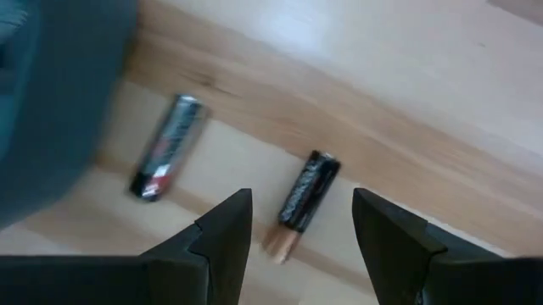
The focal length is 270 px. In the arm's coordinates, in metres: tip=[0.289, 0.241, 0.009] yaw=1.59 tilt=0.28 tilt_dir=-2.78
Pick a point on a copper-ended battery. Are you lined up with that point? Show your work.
Copper-ended battery: pixel (303, 203)
Going straight down, the gripper lands at: (302, 197)
Gap right in the image ≈ 0.000 m
Gap up in the image ≈ -0.002 m
Image right, in the arm's axes = (cos(yaw), sin(yaw)) = (cos(1.59), sin(1.59)) = (-0.019, 1.000)
Image up, in the arm's axes = (-sin(yaw), cos(yaw)) = (-1.000, -0.019)
Move = gap right × image right + gap up × image up = 0.000 × (-0.019, 1.000) + (-0.002) × (-1.000, -0.019) = (0.002, 0.000) m
New position = tip + move = (0.289, 0.241) + (0.002, 0.000) = (0.291, 0.241) m
Length of the move = √(0.002² + 0.000²) = 0.002 m
Lined up (within 0.02 m)? 0.002 < 0.02, so yes
